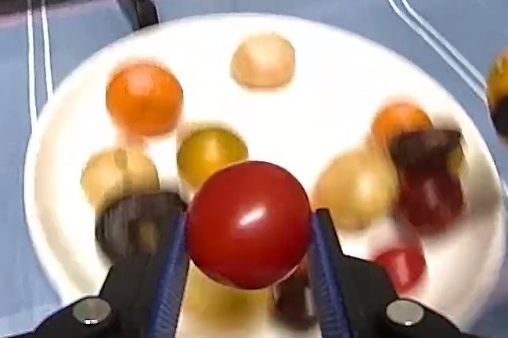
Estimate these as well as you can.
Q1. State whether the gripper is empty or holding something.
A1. The gripper is holding something between its two fingers.

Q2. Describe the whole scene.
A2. A gripper with dark fingers and blue pads holds a shiny, round red item that looks like a small tomato. Below it is a white plate with more small, round items in orange, yellow, red and dark colours. The plate rests on a blue surface with white stripes.

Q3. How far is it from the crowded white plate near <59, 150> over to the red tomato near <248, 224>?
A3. roughly 16.3 cm

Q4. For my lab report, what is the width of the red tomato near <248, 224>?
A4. I'd estimate 3.1 cm.

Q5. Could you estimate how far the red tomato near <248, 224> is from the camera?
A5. It's 10.9 cm away.

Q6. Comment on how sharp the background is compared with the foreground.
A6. The background is noticeably blurred, while the foreground is much sharper.

